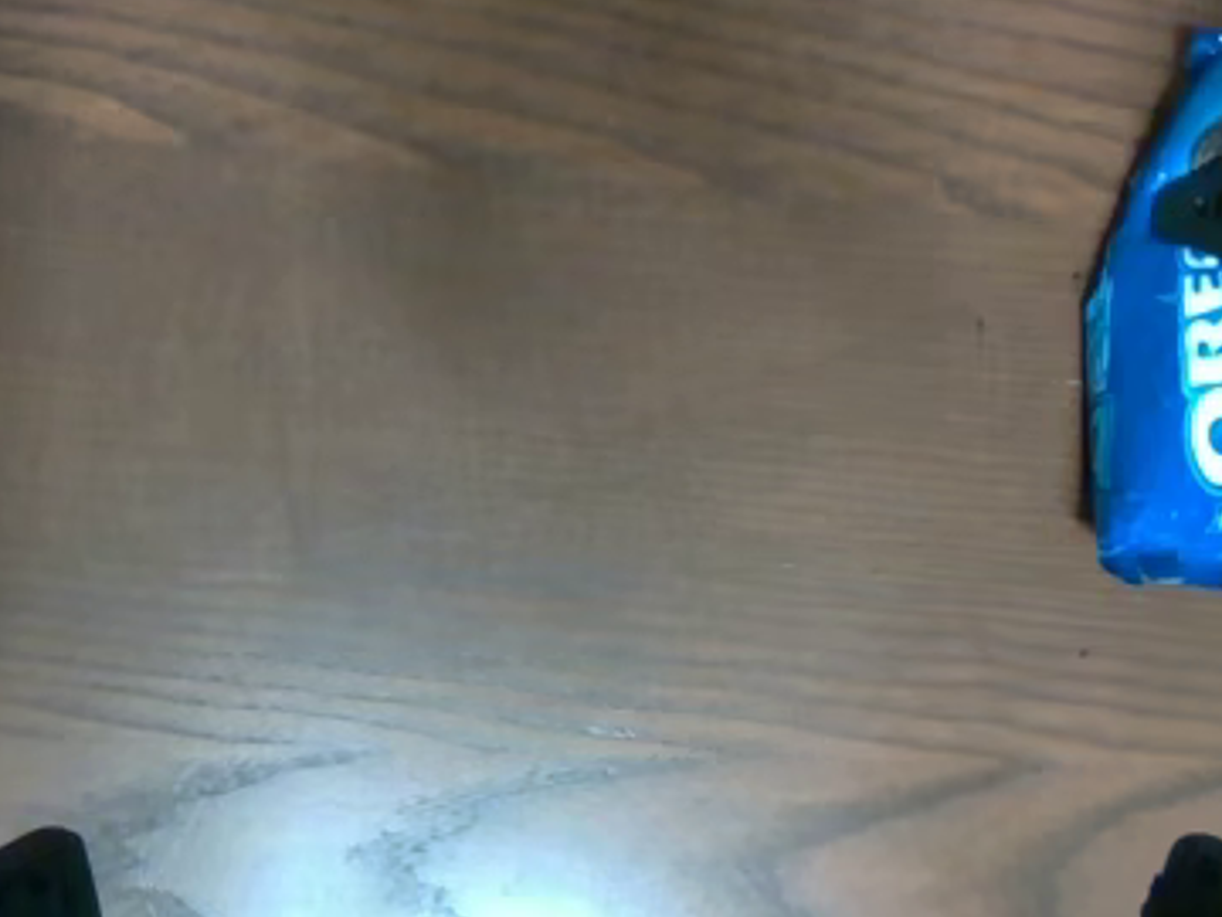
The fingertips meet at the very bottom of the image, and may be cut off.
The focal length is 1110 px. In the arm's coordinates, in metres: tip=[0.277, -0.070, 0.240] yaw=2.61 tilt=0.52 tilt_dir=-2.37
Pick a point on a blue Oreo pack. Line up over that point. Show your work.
Blue Oreo pack: at (1186, 317)
Spot straight below the gripper: (491, 643)
Error right in the image ≈ 0.215 m
Error up in the image ≈ 0.104 m
Image right, in the arm's axes = (cos(yaw), sin(yaw)) = (cos(2.61), sin(2.61)) = (-0.862, 0.507)
Image up, in the arm's axes = (-sin(yaw), cos(yaw)) = (-0.507, -0.862)
Move = error right × image right + error up × image up = 0.215 × (-0.862, 0.507) + 0.104 × (-0.507, -0.862) = (-0.238, 0.019) m
Target = tip + move = (0.277, -0.070) + (-0.238, 0.019) = (0.039, -0.051) m
Distance to move = √((-0.238)² + 0.019²) = 0.239 m
Lined up to begin with (within 0.02 m)? 0.239 ≥ 0.02, so no
